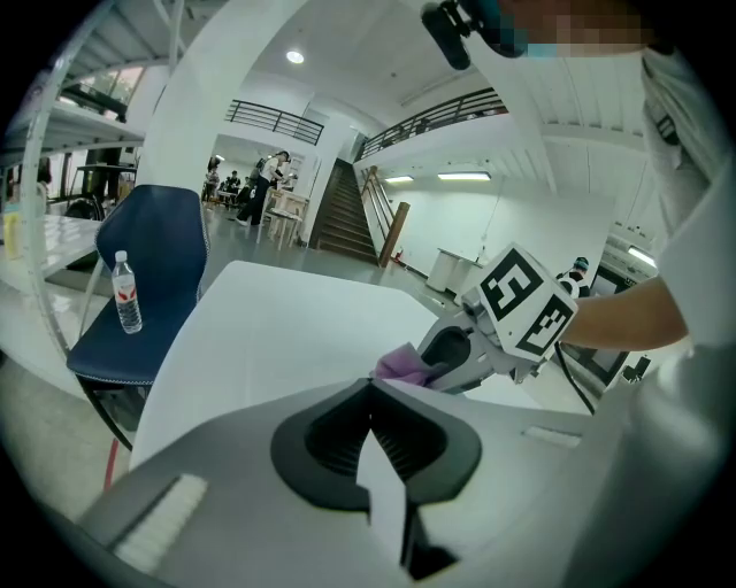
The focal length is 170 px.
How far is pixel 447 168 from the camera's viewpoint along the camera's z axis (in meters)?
2.842

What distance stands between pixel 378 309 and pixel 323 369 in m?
0.251

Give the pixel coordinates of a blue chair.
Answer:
(155,270)

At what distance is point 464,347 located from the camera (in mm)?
190

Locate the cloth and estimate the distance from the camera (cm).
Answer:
(403, 365), 19.2 cm

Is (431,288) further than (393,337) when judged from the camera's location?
Yes

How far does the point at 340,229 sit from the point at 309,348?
9.922ft

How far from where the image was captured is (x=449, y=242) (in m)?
3.095

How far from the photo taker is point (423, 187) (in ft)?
11.866

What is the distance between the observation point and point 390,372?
0.196 metres

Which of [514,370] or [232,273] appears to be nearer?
[514,370]

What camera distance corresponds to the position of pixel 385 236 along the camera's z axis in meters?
3.182

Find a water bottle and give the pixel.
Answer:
(125,302)

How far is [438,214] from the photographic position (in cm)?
329.2

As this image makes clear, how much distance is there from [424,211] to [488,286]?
403.5 cm

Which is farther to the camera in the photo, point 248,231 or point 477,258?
point 477,258

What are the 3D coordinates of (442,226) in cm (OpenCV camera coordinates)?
(150.2, -134.1, 322.1)

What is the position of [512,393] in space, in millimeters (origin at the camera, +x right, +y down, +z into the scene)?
(318, 221, 285)

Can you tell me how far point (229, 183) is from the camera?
3090mm

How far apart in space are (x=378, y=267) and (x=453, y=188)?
7.507 feet
